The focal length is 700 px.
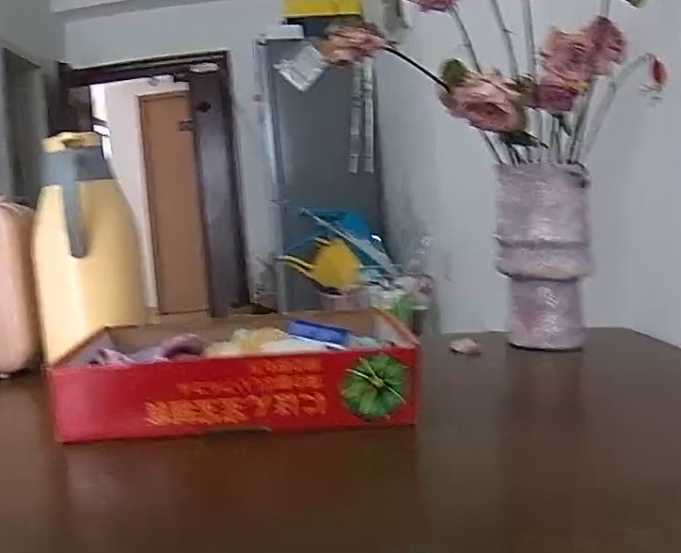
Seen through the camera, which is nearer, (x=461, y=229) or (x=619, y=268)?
(x=619, y=268)

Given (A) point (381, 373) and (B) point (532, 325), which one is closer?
(A) point (381, 373)

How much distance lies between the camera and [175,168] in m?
5.324

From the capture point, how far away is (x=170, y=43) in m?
4.948

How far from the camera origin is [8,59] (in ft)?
12.387

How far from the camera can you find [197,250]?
5381 millimetres

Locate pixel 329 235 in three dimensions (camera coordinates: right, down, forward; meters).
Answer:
(-0.046, -0.186, 3.215)

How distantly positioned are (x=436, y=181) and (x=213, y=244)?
120.48 inches

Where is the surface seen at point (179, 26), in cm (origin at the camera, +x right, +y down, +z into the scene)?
(-111.1, -189.7, 492.9)

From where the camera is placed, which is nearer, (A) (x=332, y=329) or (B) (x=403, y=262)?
(A) (x=332, y=329)

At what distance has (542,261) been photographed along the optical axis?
88.6 centimetres

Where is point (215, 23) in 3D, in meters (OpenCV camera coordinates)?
(-0.840, -1.903, 4.951)

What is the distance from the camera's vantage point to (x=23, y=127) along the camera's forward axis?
4.070 metres

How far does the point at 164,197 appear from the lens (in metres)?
5.337

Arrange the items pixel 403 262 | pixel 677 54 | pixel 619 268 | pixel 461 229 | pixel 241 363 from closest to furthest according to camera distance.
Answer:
pixel 241 363, pixel 677 54, pixel 619 268, pixel 461 229, pixel 403 262

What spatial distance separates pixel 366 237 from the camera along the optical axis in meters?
3.023

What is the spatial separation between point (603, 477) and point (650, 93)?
20.59 inches

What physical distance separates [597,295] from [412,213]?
1719 mm

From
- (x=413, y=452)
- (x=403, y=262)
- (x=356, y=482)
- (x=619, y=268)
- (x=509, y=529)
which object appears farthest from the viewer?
(x=403, y=262)

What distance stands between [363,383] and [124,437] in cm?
21.7

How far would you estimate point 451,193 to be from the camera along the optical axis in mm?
2243

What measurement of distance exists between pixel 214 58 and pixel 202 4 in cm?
43.6

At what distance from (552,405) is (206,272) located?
4812 mm
